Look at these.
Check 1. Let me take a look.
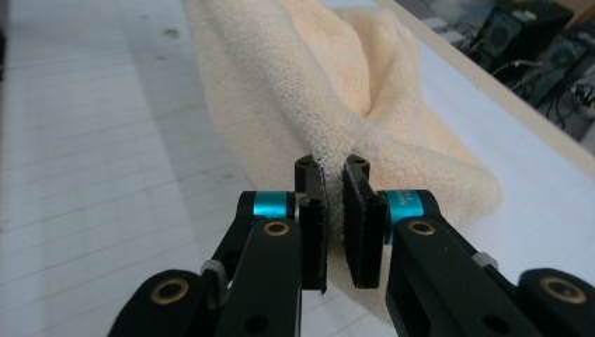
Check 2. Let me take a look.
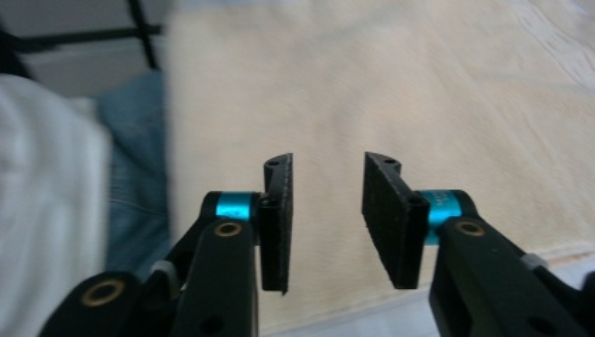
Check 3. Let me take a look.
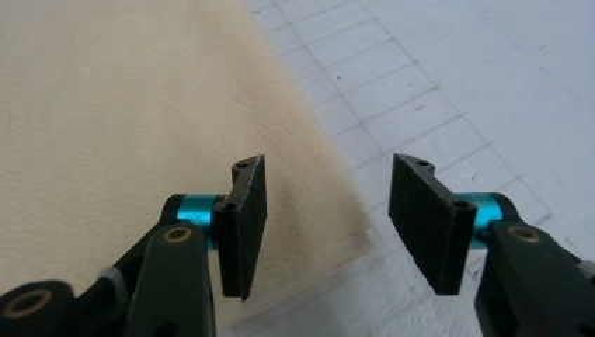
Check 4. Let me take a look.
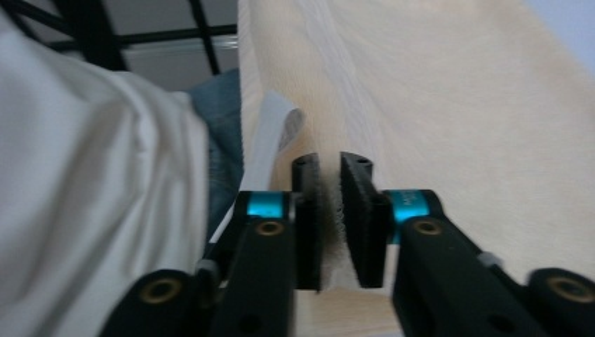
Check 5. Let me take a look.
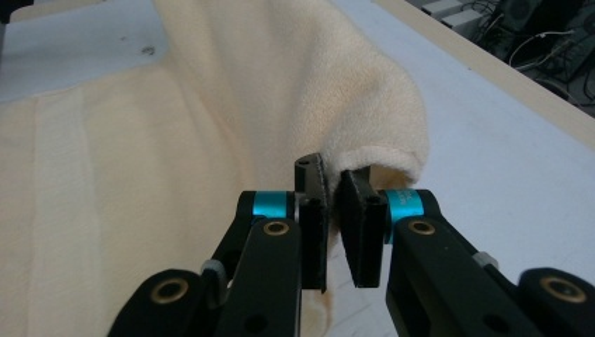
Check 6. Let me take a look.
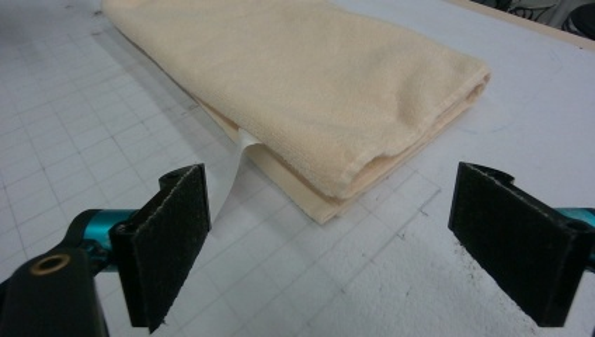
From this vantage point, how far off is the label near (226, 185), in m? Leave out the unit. 0.196
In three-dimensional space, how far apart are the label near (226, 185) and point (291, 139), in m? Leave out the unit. 0.055
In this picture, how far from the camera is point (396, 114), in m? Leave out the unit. 0.213
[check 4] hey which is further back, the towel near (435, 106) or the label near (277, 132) towel
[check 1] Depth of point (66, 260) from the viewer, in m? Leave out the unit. 0.203
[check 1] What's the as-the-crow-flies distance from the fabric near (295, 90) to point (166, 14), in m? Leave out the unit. 0.364
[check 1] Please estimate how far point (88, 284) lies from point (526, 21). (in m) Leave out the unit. 1.782
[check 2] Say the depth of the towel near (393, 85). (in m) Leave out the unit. 0.299
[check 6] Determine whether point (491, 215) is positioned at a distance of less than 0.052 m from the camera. no
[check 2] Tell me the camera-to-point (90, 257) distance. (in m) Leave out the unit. 0.254
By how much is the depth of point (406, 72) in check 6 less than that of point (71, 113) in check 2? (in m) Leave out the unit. 0.082
